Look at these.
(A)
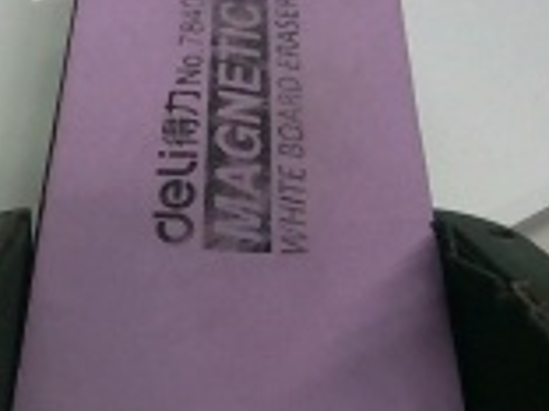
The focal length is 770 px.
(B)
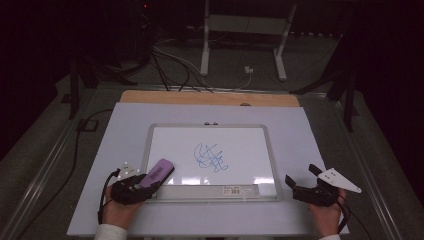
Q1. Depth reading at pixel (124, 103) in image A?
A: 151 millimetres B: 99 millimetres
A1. B

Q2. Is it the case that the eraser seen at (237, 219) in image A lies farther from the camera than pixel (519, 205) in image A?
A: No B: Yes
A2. A

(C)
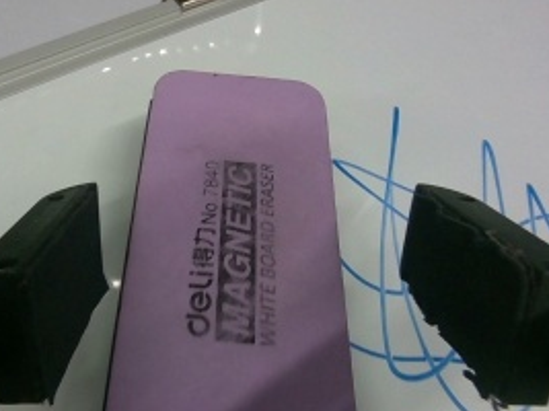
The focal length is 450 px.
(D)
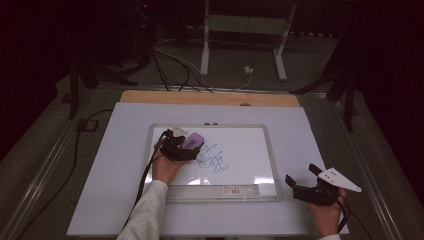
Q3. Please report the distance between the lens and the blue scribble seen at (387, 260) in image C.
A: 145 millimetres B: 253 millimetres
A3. A

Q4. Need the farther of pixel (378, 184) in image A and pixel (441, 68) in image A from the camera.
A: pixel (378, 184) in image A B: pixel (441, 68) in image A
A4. B

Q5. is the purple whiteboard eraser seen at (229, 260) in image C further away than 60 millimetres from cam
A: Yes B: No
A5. A

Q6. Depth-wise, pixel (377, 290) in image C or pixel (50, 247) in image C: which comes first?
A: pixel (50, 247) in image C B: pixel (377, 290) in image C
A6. A

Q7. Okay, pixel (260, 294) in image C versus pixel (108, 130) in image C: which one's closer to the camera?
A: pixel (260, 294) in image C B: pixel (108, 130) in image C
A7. A

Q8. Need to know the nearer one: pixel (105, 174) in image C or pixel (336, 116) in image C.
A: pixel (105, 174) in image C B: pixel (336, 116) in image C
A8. A

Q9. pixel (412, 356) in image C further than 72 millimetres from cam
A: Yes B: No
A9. A

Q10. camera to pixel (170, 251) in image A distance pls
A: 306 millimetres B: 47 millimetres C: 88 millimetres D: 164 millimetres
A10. C

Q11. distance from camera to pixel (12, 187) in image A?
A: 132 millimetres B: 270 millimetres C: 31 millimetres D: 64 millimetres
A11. A

